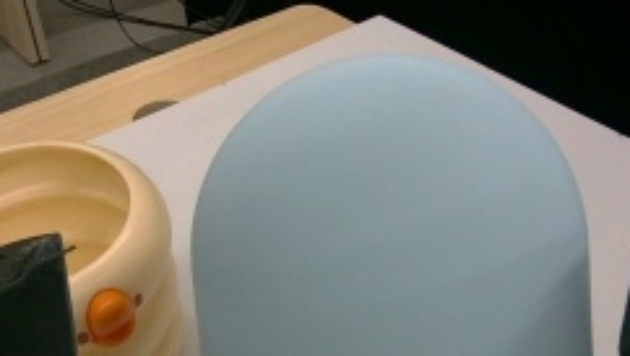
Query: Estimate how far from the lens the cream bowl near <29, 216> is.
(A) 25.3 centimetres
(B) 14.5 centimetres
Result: A
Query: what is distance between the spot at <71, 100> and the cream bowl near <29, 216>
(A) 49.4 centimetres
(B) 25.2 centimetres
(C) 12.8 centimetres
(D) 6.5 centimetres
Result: B
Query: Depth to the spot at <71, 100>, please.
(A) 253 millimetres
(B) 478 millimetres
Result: B
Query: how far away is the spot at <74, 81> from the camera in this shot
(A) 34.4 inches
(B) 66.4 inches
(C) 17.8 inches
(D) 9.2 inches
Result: B
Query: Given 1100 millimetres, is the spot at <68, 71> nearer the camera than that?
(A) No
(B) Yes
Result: A
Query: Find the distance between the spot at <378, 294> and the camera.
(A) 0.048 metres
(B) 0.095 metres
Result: B
